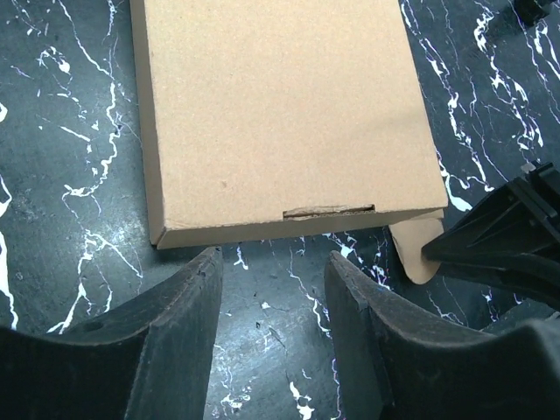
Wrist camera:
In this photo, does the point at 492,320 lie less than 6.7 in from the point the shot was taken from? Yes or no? no
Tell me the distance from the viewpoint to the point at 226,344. around 23.5 cm
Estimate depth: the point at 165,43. around 19.5 cm
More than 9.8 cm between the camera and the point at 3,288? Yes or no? yes
